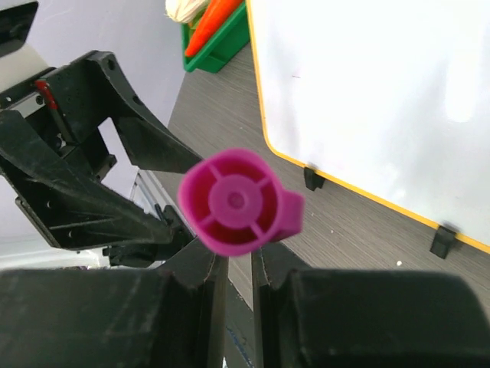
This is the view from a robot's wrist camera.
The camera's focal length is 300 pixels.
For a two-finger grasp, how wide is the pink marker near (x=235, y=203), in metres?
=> ~0.021 metres
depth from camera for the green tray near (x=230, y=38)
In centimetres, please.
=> ~48.8 centimetres
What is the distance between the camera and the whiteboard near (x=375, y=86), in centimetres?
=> ~24.4 centimetres
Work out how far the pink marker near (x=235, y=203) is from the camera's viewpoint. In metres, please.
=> ~0.064 metres
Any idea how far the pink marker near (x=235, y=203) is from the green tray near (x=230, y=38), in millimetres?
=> ~488 millimetres
